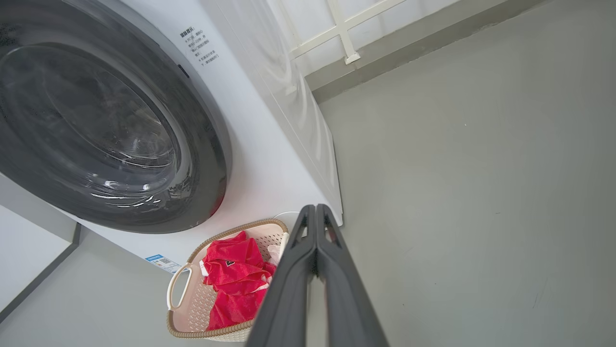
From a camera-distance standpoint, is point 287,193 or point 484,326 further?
point 287,193

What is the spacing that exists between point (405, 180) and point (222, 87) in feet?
1.606

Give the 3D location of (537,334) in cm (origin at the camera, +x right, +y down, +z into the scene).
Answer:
(33.6, 20.2, 32.6)

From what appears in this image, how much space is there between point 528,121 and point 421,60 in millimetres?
589

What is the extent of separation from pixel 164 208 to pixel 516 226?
699mm

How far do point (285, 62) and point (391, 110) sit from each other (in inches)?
17.85

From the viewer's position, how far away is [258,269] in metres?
0.509

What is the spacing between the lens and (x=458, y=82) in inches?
30.76

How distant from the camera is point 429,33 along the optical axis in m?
0.970

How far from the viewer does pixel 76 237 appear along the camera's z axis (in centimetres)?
150.3

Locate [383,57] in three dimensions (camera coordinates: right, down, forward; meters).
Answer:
(0.338, -0.610, 1.034)

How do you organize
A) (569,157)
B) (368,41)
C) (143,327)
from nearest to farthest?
1. (569,157)
2. (143,327)
3. (368,41)

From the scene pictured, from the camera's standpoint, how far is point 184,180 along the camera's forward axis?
450 mm

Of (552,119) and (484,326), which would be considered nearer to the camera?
(484,326)

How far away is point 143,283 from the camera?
874mm

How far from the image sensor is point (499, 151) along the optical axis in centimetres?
54.5

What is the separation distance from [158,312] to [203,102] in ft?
2.360

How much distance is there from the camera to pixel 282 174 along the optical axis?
469 mm

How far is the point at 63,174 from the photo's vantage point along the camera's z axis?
482 mm

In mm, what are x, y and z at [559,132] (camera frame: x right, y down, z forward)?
(565, -142, 500)

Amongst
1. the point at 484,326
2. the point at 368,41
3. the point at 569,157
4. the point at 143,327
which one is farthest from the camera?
the point at 368,41

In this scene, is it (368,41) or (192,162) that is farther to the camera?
(368,41)

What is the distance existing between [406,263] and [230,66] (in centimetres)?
47.5
